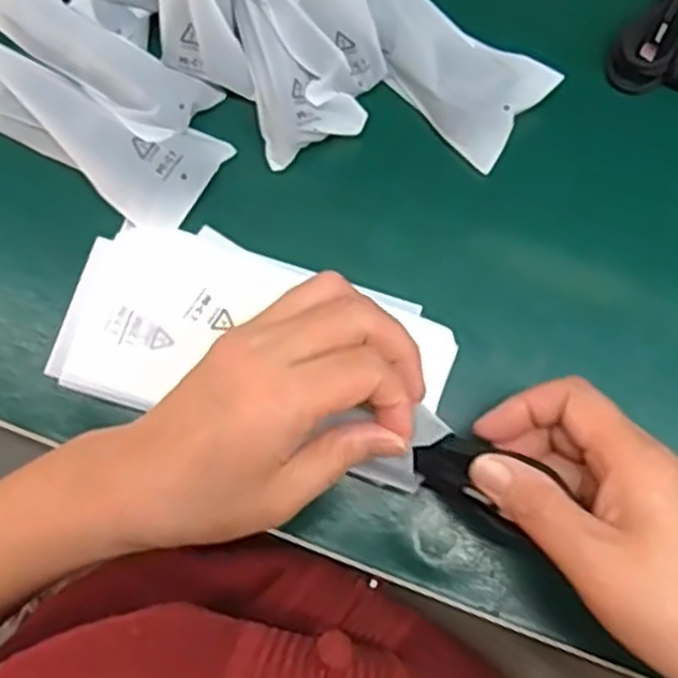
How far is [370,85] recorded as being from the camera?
1.360ft

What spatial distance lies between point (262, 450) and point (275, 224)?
0.159 m

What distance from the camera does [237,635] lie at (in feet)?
0.832

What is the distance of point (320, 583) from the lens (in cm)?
38.1

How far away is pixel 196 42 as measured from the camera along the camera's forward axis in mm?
397

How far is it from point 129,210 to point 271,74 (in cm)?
10.0

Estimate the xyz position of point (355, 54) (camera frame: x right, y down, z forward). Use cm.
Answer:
(0.9, -14.8, 40.0)

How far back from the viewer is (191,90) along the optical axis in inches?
16.08

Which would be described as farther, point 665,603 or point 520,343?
point 520,343

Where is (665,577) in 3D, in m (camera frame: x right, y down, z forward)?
(0.113, 0.082, 0.274)

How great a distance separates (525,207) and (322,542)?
20.3cm

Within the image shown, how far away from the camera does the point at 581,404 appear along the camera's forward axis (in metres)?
0.310

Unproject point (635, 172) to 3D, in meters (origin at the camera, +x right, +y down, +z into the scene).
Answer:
(0.161, -0.091, 0.416)

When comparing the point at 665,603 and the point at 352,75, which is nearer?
the point at 665,603

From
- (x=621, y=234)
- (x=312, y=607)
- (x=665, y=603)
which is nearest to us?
(x=665, y=603)

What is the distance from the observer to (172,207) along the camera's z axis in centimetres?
39.7

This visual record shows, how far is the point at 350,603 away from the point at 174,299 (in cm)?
16.7

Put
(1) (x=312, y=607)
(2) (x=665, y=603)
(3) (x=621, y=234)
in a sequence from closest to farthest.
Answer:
(2) (x=665, y=603), (1) (x=312, y=607), (3) (x=621, y=234)

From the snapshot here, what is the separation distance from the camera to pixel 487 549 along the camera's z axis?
1.226 feet

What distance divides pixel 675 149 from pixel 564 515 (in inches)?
9.10

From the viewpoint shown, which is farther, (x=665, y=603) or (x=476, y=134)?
(x=476, y=134)

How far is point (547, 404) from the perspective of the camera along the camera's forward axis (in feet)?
1.049

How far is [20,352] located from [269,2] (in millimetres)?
214
